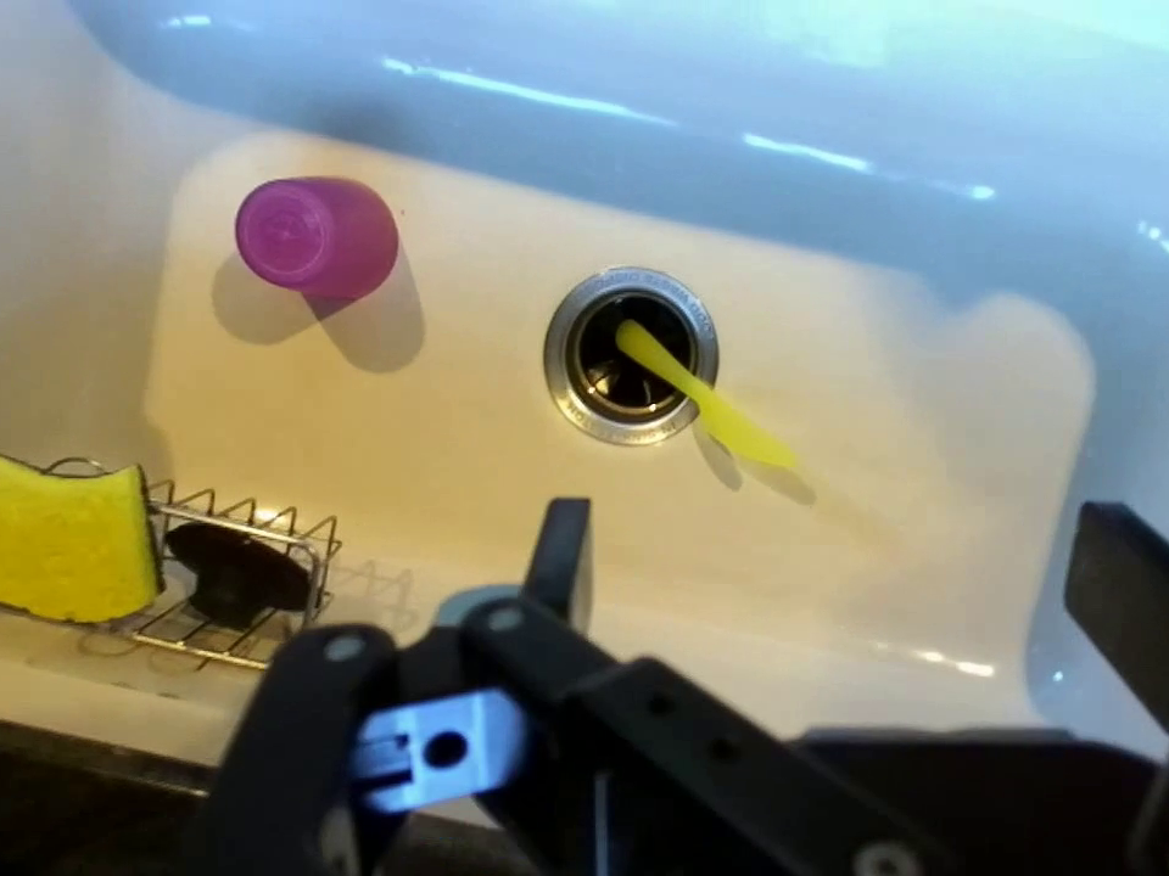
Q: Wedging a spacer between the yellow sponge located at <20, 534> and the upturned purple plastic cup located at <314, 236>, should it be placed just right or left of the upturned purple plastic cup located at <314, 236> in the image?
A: Left
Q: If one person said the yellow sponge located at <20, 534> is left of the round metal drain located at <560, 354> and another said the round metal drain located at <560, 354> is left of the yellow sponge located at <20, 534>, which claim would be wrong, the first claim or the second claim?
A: The second claim
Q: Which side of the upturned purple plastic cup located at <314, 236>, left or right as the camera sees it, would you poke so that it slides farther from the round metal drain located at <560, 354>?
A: Right
